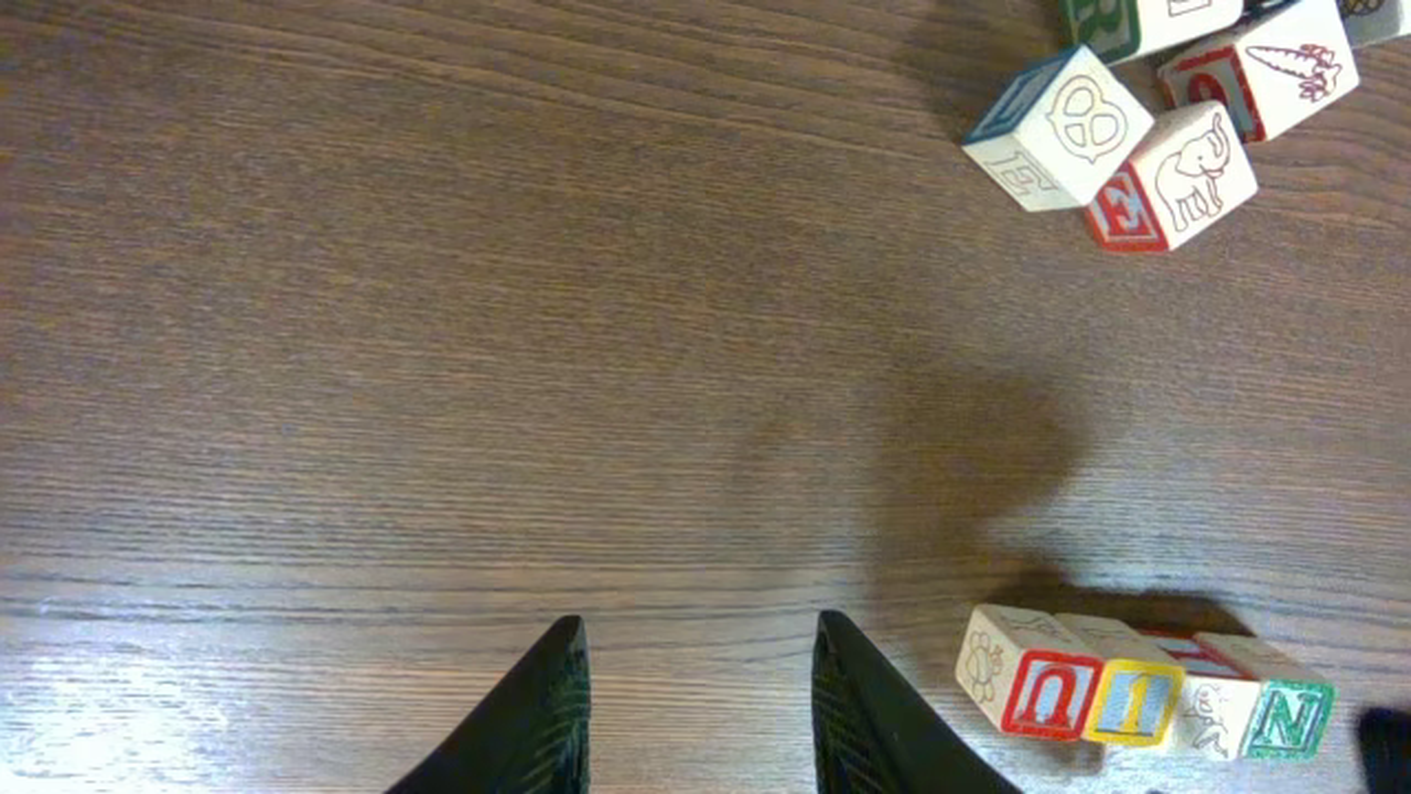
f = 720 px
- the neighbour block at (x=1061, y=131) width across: 0.038 metres.
